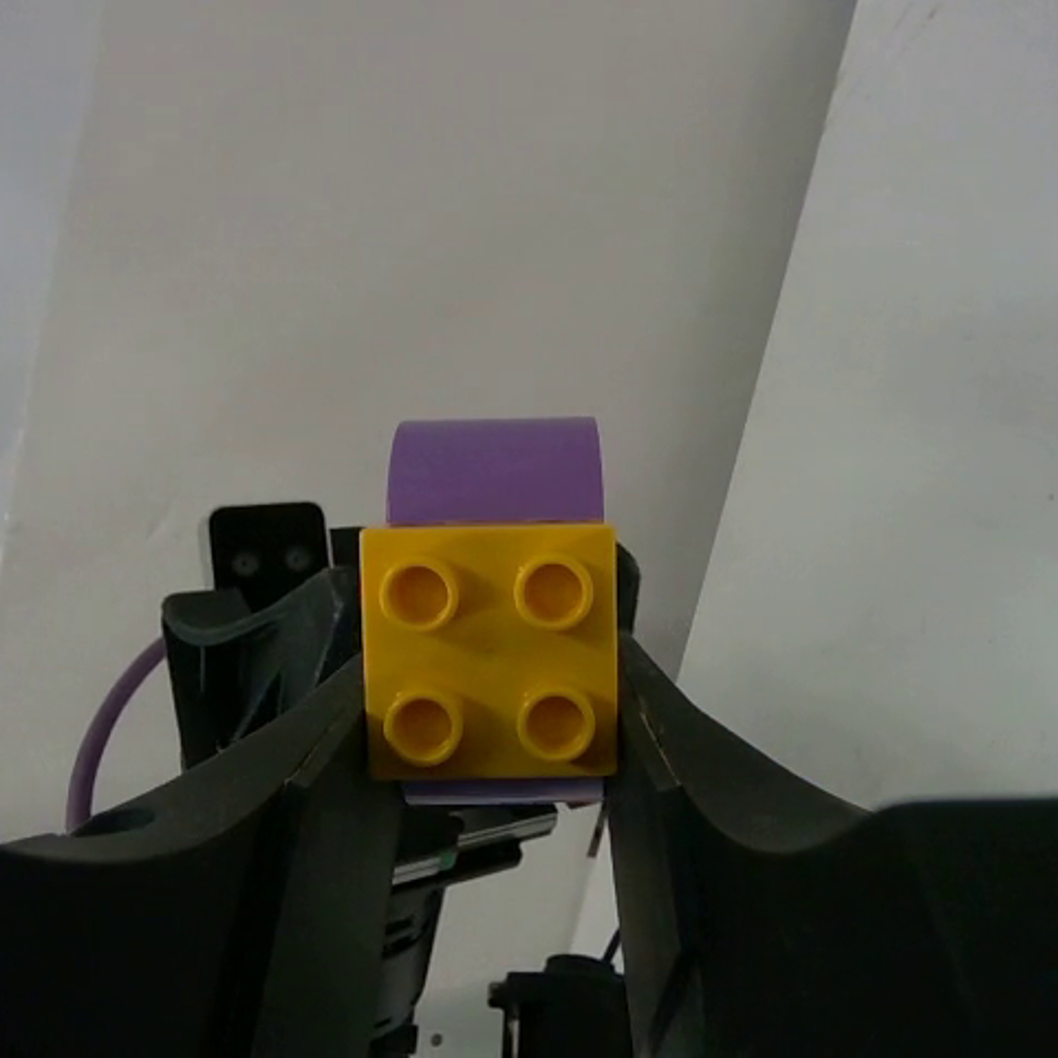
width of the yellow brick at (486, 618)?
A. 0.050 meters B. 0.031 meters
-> B.
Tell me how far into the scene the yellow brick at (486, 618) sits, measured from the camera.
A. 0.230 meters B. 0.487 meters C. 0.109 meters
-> C.
